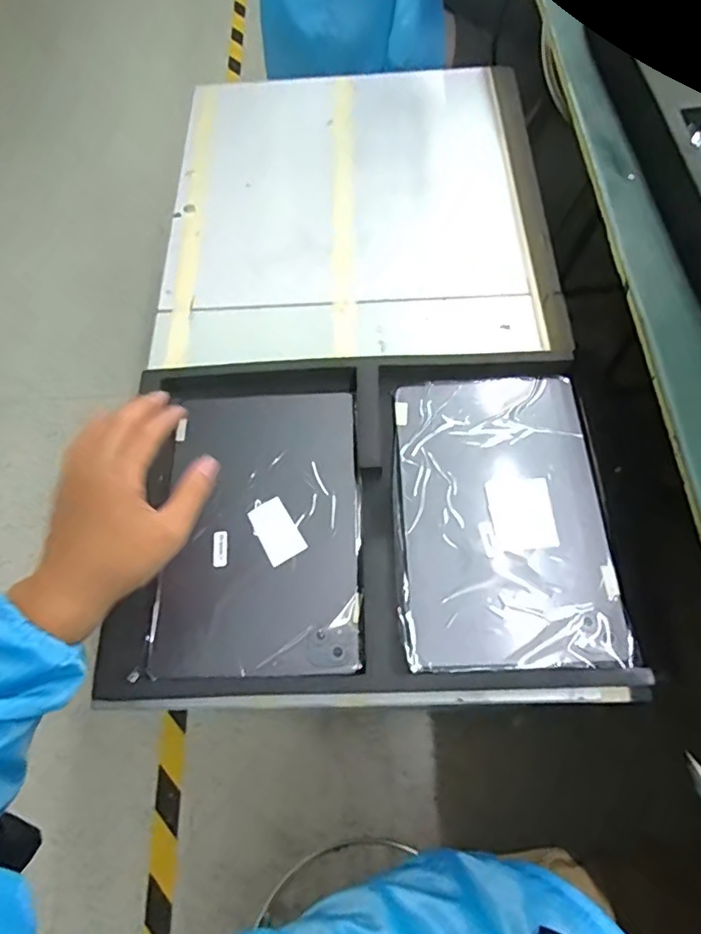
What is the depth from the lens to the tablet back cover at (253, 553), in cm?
49.4
